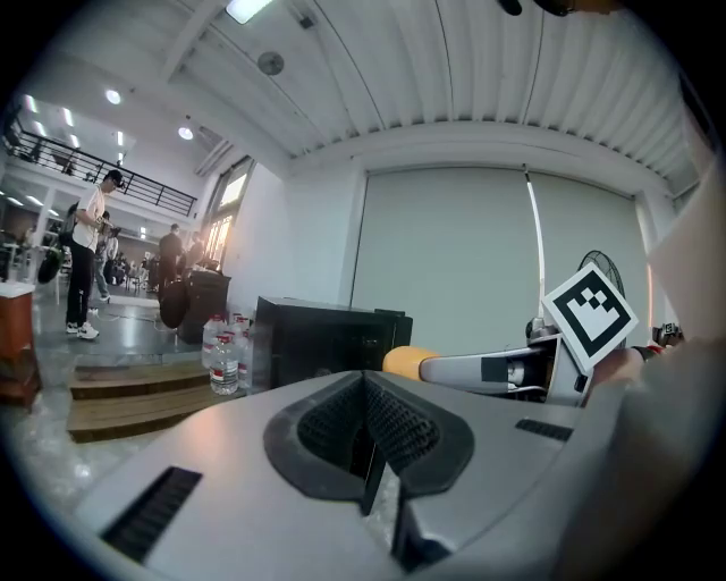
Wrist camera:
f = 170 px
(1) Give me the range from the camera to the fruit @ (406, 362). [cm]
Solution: Around 17.8 cm.
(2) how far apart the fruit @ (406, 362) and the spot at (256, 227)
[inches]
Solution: Approximately 116.3 in.
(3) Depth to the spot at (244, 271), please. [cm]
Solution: Roughly 232.4 cm.
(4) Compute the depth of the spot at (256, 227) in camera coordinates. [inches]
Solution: Somewhere near 92.6 in.
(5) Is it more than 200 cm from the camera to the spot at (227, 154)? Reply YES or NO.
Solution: YES
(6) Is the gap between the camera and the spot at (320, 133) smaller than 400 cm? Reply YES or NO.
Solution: YES
